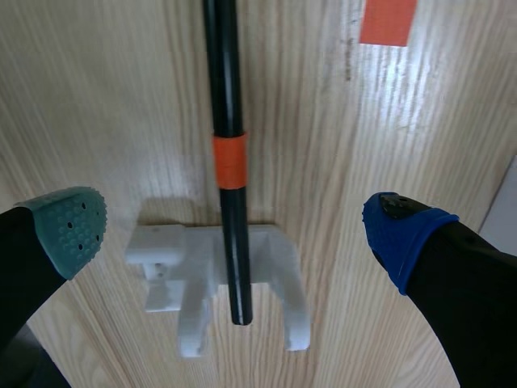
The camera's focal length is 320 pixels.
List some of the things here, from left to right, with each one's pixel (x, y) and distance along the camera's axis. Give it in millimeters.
- white plastic bracket: [184, 267]; 152 mm
- black rod: [220, 25]; 100 mm
- orange square: [384, 22]; 119 mm

